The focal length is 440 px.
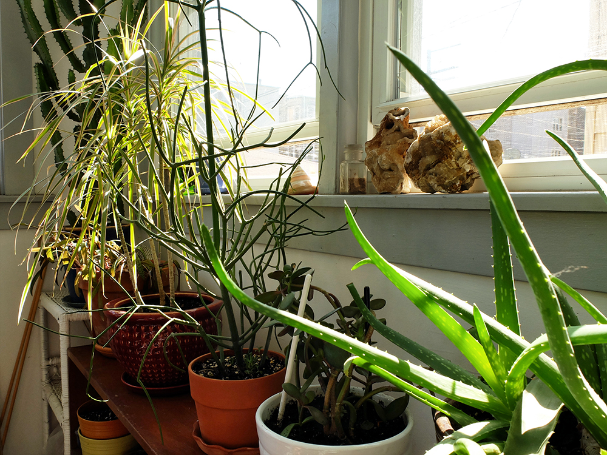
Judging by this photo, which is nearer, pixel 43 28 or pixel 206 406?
pixel 206 406

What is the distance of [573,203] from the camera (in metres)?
0.50

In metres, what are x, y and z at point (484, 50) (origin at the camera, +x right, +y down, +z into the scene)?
(0.30, -0.30, 0.73)

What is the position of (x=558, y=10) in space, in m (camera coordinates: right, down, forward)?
(0.38, -0.32, 0.64)

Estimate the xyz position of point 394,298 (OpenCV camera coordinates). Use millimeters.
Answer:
(150, 117, 715)

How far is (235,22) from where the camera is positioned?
136 cm

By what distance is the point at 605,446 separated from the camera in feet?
1.00

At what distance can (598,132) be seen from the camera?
0.62 m

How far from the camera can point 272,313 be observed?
0.31 meters

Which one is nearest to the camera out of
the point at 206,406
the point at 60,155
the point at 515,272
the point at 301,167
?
the point at 515,272

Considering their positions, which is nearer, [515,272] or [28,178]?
[515,272]

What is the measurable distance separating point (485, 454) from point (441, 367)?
14cm

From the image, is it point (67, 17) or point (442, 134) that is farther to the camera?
point (67, 17)

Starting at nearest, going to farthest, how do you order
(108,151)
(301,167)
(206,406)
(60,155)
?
(206,406) → (108,151) → (301,167) → (60,155)

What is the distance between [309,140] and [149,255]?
62 centimetres

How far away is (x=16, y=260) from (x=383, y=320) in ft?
5.13

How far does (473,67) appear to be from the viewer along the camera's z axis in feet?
2.45

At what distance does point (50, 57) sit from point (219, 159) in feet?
2.96

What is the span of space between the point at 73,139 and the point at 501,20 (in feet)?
5.13

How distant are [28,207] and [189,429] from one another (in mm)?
1209

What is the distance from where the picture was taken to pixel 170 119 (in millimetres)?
900

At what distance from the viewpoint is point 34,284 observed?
5.13ft

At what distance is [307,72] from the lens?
1.11 metres
